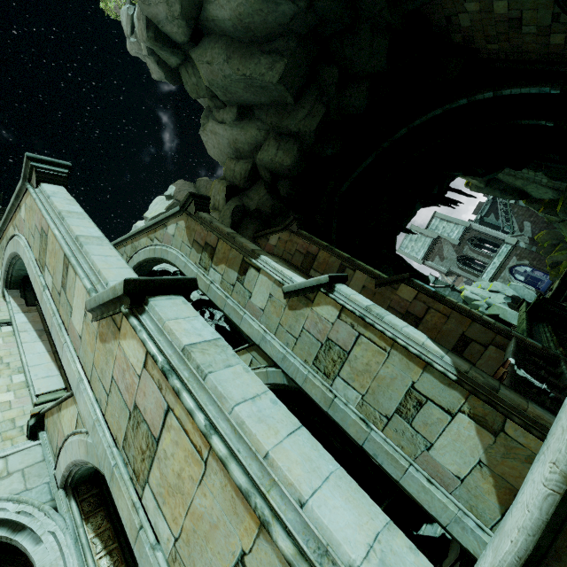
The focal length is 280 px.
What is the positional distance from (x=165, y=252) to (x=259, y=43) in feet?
29.7

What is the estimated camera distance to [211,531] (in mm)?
2383

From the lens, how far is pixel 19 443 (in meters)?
6.82

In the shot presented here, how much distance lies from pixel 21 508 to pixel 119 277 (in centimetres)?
543

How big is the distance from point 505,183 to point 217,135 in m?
25.9

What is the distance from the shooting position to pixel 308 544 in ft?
5.84

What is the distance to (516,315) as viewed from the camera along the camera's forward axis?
34531mm

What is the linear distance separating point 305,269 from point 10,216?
1110cm

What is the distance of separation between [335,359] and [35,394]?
7.92 meters

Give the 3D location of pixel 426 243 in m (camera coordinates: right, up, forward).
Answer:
(24.35, 6.86, 48.25)

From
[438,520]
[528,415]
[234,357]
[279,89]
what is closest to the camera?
[234,357]

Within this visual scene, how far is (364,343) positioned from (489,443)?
2.51 m

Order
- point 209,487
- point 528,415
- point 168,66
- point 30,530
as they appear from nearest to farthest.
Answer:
point 209,487 < point 528,415 < point 30,530 < point 168,66

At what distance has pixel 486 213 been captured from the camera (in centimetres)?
4534

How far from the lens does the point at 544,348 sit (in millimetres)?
8547

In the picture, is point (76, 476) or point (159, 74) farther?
point (159, 74)

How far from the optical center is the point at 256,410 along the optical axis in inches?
94.0

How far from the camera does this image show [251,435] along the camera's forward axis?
2197mm

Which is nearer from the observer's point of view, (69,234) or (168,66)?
(69,234)

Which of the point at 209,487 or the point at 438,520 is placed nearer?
the point at 209,487

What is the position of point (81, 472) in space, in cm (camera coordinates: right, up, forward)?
(-405, -379, 568)

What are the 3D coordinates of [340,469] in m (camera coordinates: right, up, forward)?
(0.44, -1.43, 2.17)

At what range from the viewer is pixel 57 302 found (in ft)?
18.2
